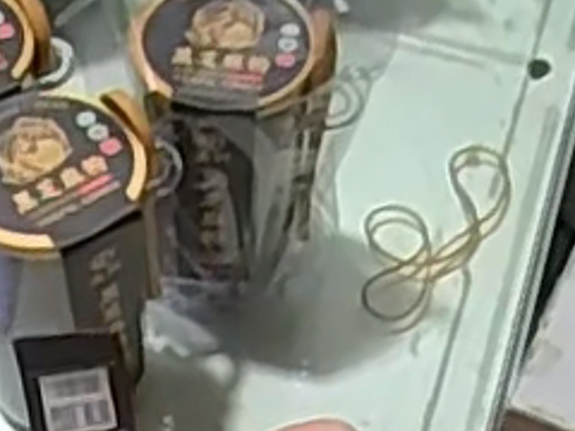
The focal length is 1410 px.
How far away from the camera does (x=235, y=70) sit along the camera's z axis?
1.626 ft

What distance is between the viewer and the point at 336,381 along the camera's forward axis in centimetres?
57.6

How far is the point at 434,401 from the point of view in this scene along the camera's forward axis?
0.57 m

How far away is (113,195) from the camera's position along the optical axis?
45.6 centimetres

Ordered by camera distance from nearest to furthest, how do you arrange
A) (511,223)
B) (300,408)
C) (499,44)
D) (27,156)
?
1. (27,156)
2. (300,408)
3. (511,223)
4. (499,44)

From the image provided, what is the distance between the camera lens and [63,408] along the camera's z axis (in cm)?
40.1

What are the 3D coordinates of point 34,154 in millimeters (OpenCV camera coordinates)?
(-84, -20, 465)

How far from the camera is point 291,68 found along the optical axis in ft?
1.64

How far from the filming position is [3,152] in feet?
1.53

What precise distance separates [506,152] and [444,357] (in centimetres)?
11.3

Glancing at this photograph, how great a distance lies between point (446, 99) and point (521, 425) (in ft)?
0.95

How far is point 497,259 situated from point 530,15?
0.15 m

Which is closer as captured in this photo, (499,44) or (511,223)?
(511,223)

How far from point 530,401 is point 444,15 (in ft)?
1.11

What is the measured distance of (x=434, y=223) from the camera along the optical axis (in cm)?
62.1

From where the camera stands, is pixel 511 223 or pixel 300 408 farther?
pixel 511 223

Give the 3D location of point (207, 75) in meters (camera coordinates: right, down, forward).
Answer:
(-0.028, -0.049, 0.494)

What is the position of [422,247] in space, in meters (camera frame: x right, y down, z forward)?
(0.058, 0.014, 0.613)

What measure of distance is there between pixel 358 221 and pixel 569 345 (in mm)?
216

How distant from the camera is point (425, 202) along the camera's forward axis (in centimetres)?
62.6

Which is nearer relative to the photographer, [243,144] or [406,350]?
[243,144]

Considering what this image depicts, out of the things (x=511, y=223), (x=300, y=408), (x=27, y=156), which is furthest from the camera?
(x=511, y=223)

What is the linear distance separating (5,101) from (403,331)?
7.97 inches
